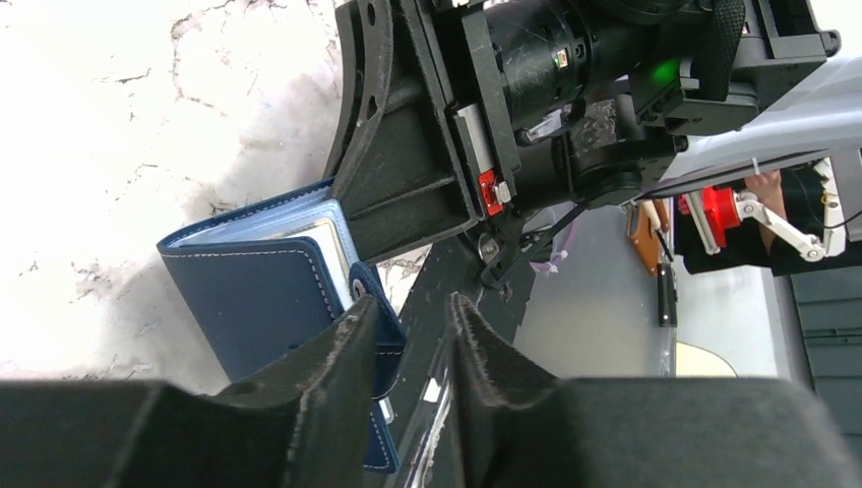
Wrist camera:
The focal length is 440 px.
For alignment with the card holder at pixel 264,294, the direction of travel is left.
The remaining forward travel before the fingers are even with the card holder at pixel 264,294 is 9 millimetres.
